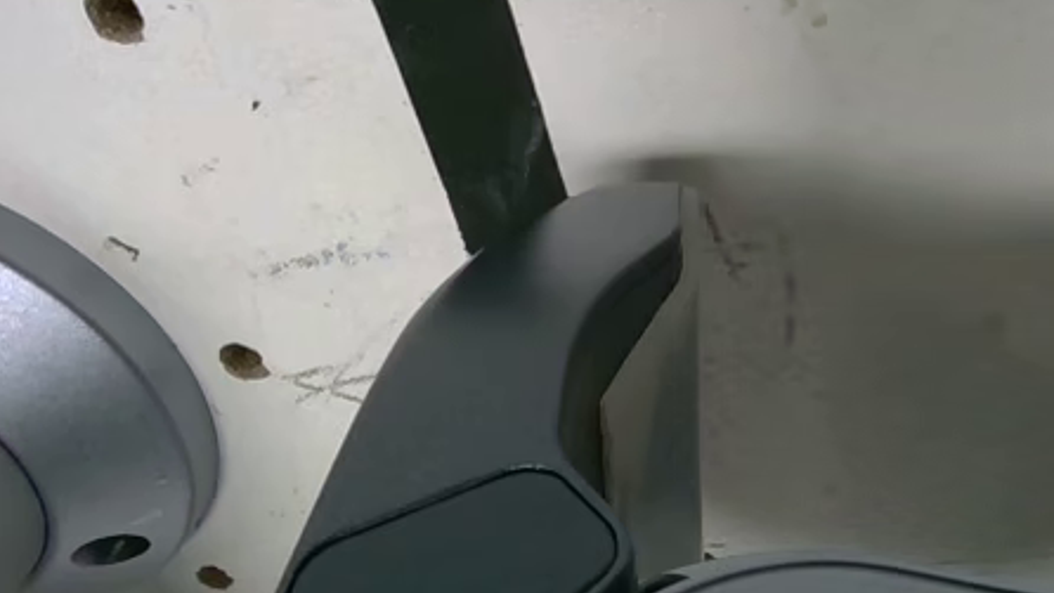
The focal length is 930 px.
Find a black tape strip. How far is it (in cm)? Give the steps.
Position in the image: (447, 50)
Edges: (401, 71), (519, 35)
Span in the image = sqrt((519 - 401)^2 + (71 - 35)^2) = 123 px
Actual span: about 1.9 cm
Depth = focal length * actual span / span in the image = 930 * 1.9 / 123 = 14.4 cm
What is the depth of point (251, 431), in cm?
18.3
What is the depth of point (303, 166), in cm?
14.8
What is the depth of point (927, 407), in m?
0.169
